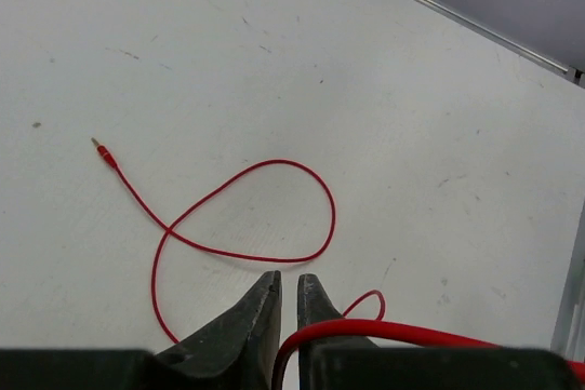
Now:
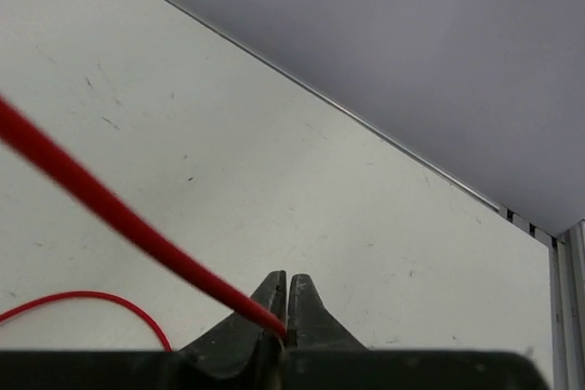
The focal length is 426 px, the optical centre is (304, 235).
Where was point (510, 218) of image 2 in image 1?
[578, 79]
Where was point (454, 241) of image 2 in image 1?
[516, 104]
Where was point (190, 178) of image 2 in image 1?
[321, 81]
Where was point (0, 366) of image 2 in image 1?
on the gripper
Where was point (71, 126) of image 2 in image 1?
[244, 56]
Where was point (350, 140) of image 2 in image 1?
[432, 31]
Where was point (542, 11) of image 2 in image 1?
out of view
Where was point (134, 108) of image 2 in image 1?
[276, 34]
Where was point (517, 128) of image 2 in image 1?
out of view
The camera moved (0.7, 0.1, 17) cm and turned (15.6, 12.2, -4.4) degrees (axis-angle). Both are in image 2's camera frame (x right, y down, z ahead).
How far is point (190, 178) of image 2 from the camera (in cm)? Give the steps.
Match in image 1: (321, 81)
Lens distortion: small
Without the rotation = (321, 81) rotated by (-15.6, -12.2, 4.4) degrees = (238, 201)
Parallax in x = 238 - 190 = 48 px
Pixels from centre = 238 - 304 = -66 px
Depth = (focal length · move right - pixels from centre · move ahead) / parallax = (426 · 0.7 - (-66) · 17) / 48 = (298.2 - (-1122)) / 48 = 1420.2 / 48 = 29.6 cm
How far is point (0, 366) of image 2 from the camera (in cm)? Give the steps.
Match in image 1: it moves with the camera, so can't triangulate
Estimated depth ≈ 3.4 cm
